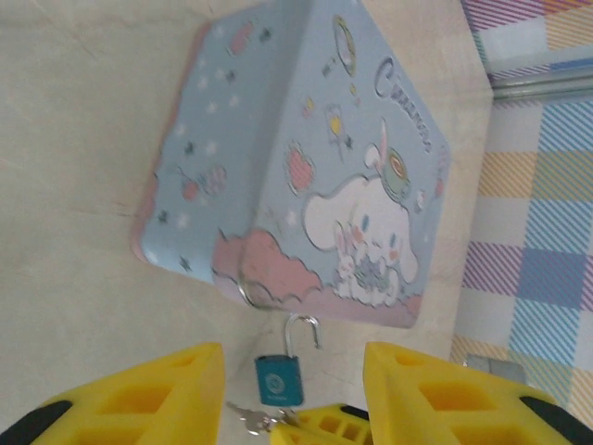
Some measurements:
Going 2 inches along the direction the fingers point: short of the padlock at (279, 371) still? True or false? true
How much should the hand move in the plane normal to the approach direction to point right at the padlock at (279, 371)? 7 millimeters left and 82 millimeters down
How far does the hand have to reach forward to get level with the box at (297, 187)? 56 millimeters
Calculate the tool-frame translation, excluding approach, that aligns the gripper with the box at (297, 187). 2 millimeters right and 26 millimeters up
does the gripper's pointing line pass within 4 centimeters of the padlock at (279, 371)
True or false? false
